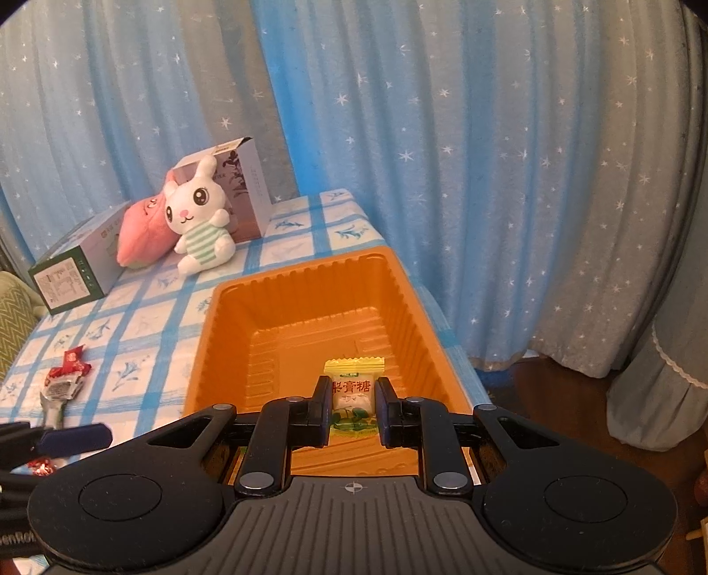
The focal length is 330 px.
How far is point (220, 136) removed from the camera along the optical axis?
0.652m

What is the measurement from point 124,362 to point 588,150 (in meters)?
1.105

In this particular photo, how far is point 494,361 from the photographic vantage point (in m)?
1.133

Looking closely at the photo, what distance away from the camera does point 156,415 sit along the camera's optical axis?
0.318m

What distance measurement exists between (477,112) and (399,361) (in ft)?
1.996

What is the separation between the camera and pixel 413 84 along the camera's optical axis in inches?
23.42

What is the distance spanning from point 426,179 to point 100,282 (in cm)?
76.6

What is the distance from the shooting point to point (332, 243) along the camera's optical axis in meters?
0.544

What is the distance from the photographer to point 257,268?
0.525 metres

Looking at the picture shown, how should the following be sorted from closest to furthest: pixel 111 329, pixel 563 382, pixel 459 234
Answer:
pixel 111 329, pixel 459 234, pixel 563 382

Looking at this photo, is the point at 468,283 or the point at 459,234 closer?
the point at 459,234

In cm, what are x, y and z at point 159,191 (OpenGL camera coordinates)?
(-55.5, 33.0, -79.4)

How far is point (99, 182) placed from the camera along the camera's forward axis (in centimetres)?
73.9

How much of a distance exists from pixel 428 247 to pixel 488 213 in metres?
0.184

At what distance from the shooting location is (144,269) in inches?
24.34

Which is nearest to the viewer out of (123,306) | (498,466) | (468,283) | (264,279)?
(498,466)

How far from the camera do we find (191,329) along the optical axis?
428 millimetres

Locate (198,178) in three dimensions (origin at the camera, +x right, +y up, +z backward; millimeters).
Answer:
(-264, 218, -493)

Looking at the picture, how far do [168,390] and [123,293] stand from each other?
1.101ft

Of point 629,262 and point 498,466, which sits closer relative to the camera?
point 498,466

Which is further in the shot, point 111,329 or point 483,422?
point 111,329

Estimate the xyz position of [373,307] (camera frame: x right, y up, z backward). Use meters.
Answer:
(0.025, -0.001, -0.404)

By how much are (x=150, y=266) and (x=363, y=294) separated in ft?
1.653
